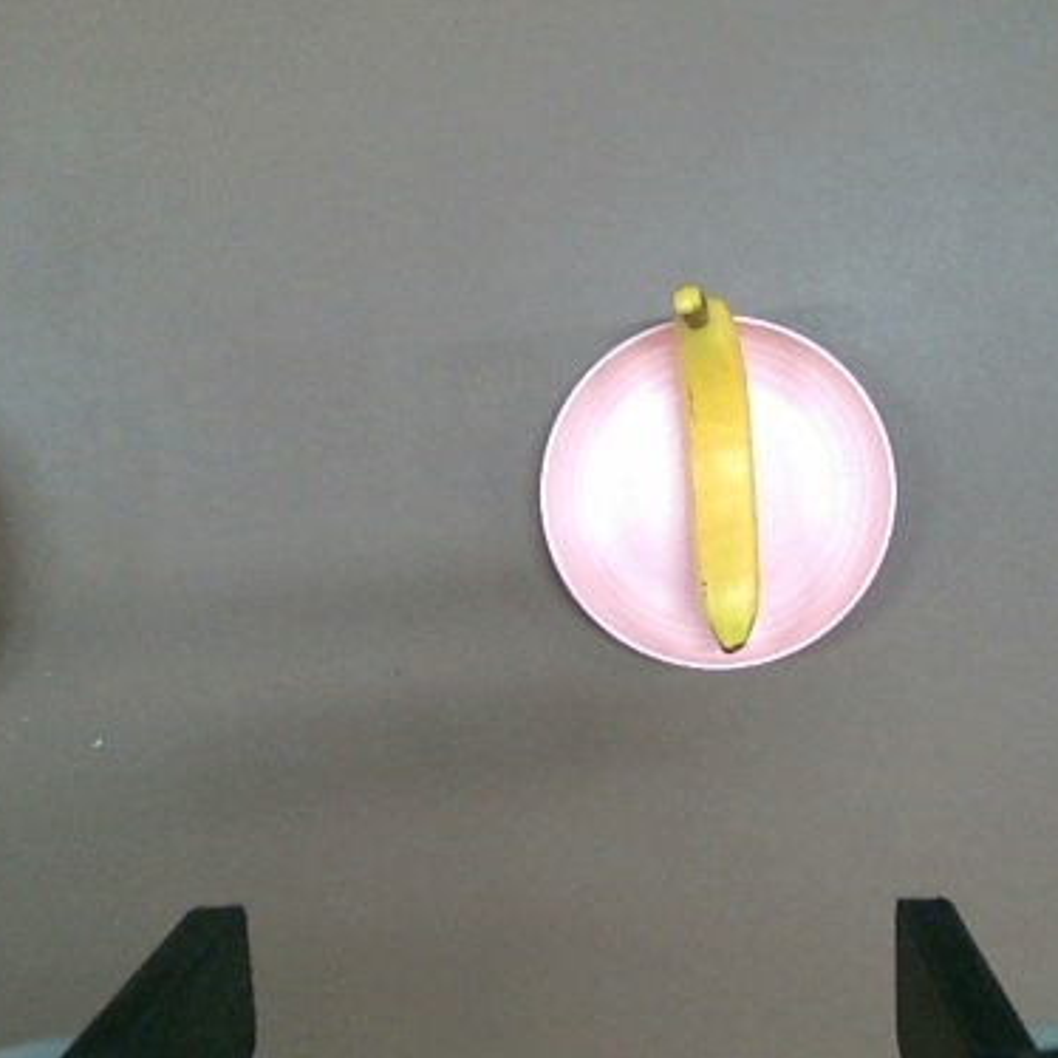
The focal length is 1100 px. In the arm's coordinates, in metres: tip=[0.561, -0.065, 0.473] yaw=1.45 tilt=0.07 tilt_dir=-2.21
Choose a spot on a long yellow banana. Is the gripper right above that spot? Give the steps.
Long yellow banana: pixel (711, 369)
Spot straight below the gripper: (669, 560)
Offset right in the picture ~ 0.024 m
Offset up in the picture ~ 0.105 m
Picture right, in the arm's axes = (cos(yaw), sin(yaw)) = (cos(1.45), sin(1.45)) = (0.121, 0.993)
Picture up, in the arm's axes = (-sin(yaw), cos(yaw)) = (-0.993, 0.121)
Move = offset right * picture right + offset up * picture up = 0.024 * (0.121, 0.993) + 0.105 * (-0.993, 0.121) = (-0.101, 0.037) m
Target = tip + move = (0.561, -0.065) + (-0.101, 0.037) = (0.460, -0.028) m
Length of the move = sqrt((-0.101)**2 + 0.037**2) = 0.108 m
Lined up (within 0.02 m)? 0.108 >= 0.02, so no
